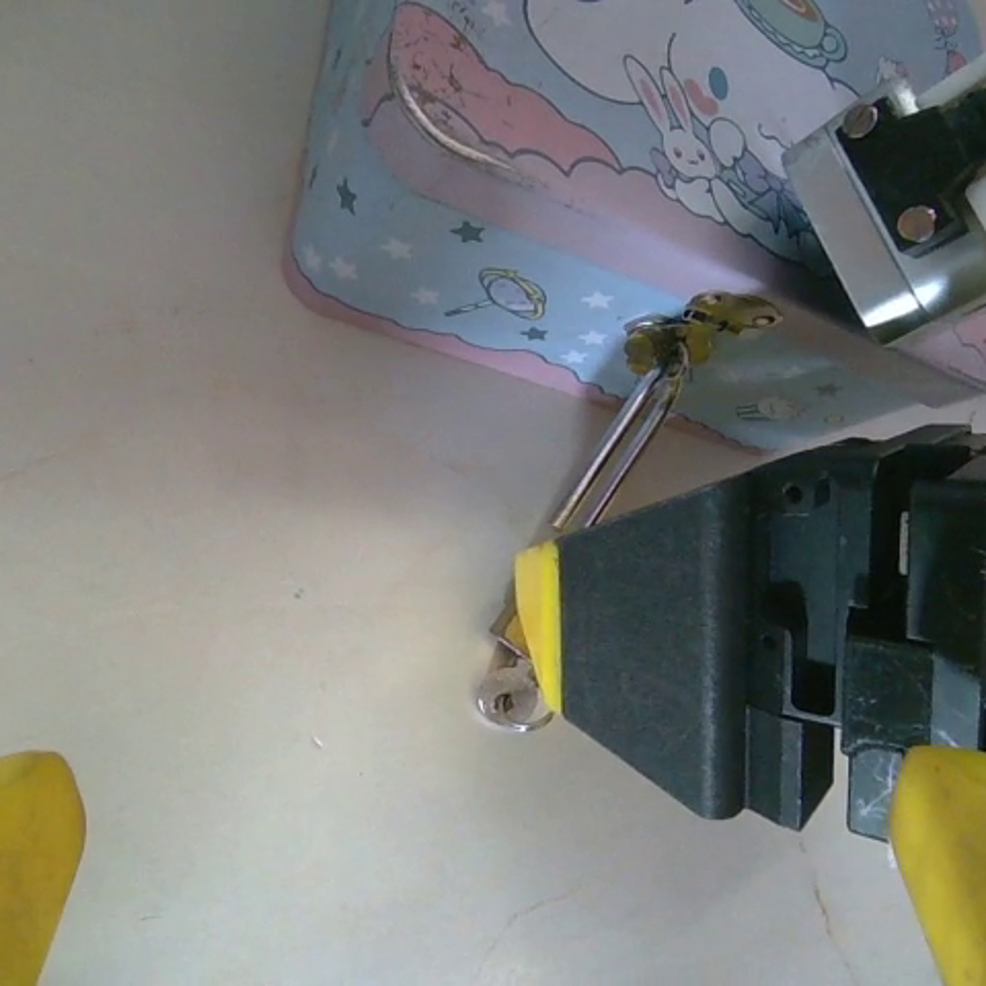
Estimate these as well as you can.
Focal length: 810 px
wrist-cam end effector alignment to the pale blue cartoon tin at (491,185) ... Right by 0 cm / up by 6 cm.
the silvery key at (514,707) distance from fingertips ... 11 cm.
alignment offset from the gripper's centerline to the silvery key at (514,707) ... Right by 1 cm / down by 6 cm.
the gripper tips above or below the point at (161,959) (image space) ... Above.
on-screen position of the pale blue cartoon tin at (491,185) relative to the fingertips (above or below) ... Above.
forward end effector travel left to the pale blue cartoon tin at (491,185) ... 8 cm.
